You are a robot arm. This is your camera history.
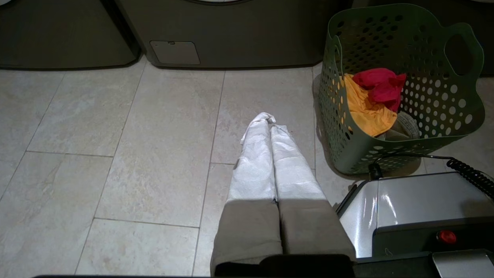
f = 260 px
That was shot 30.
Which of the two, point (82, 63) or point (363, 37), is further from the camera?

point (82, 63)

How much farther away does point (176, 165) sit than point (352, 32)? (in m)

0.107 m

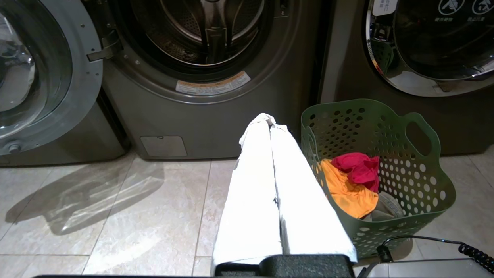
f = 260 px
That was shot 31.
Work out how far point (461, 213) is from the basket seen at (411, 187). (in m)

0.318 m

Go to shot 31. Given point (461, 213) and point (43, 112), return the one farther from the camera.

point (461, 213)

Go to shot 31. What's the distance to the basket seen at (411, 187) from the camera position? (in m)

0.659 m

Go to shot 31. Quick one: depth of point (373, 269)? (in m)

0.481 m

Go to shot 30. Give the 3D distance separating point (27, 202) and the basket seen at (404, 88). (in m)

1.197 m

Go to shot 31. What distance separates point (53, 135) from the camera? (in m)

0.708 m

